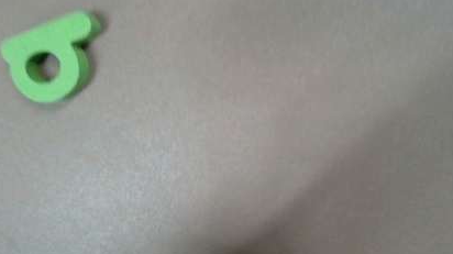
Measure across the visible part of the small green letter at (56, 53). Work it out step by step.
True size: about 2.4 cm
Endpoints: (44, 23), (73, 93)
Size in the image = sqrt((73 - 44)^2 + (93 - 23)^2) = 76 px
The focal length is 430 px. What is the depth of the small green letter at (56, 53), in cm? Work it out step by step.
Depth = focal length * true size / size in the image = 430 * 2.4 / 76 = 13.6 cm
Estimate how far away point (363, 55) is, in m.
0.15
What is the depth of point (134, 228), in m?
0.16
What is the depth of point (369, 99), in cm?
15.0
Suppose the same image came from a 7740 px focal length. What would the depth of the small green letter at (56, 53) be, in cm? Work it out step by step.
Depth = focal length * true size / size in the image = 7740 * 2.4 / 76 = 244.4 cm
